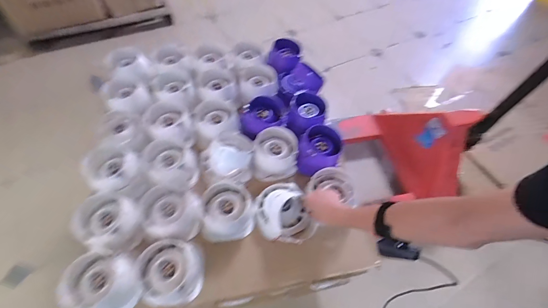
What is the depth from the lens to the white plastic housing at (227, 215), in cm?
71.1
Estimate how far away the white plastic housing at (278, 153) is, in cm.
79.2
